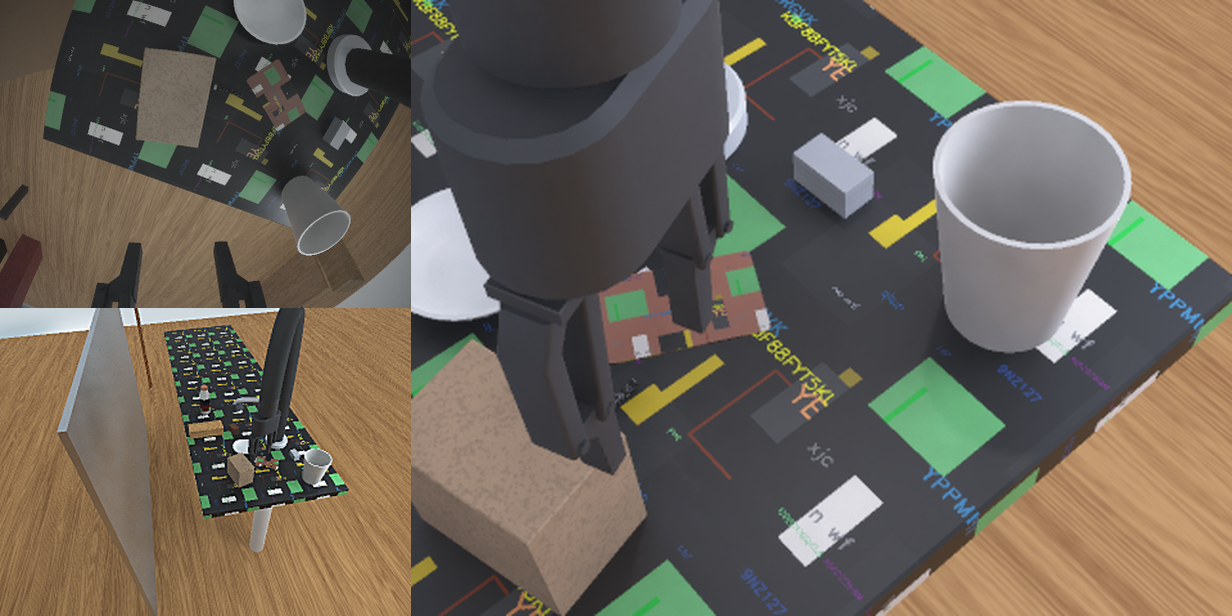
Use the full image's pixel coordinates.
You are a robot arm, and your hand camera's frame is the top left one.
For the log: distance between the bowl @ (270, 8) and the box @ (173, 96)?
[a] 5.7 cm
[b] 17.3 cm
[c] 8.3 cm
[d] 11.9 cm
[b]
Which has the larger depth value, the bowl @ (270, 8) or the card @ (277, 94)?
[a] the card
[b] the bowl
[a]
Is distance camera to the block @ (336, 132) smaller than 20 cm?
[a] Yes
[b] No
[b]
